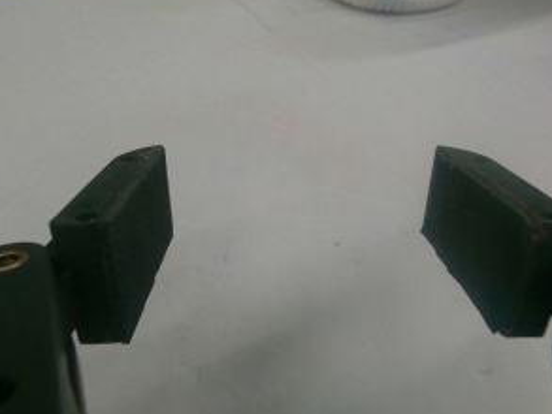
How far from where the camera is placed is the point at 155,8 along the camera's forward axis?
286mm

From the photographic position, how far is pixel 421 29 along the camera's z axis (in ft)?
0.935

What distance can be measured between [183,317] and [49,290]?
2.84 inches

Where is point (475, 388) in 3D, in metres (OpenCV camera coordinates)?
(0.060, 0.055, 0.122)

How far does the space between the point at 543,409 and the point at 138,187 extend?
0.129 meters

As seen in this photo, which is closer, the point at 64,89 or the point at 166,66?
the point at 64,89

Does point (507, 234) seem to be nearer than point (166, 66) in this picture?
Yes

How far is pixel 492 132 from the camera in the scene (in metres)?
0.208

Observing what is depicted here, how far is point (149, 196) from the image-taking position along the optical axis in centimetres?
9.5

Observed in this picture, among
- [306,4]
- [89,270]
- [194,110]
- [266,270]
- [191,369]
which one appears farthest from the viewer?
[306,4]

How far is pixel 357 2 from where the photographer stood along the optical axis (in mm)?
294

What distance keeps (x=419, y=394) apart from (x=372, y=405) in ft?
0.049

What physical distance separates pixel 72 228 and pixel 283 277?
8.4 centimetres

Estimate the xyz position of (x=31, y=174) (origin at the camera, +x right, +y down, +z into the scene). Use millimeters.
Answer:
(-103, -14, 172)

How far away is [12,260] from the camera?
74mm

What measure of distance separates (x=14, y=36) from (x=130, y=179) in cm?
23.0

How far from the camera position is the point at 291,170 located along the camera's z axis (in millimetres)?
181

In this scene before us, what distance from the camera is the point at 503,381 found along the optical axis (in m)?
0.124

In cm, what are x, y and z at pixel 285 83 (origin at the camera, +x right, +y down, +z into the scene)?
(0.5, -6.9, 22.8)

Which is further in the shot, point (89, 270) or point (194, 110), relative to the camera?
point (194, 110)

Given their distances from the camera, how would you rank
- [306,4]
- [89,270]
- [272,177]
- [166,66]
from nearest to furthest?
[89,270] < [272,177] < [166,66] < [306,4]

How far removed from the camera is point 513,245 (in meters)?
0.079

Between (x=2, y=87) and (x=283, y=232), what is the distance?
0.172 m
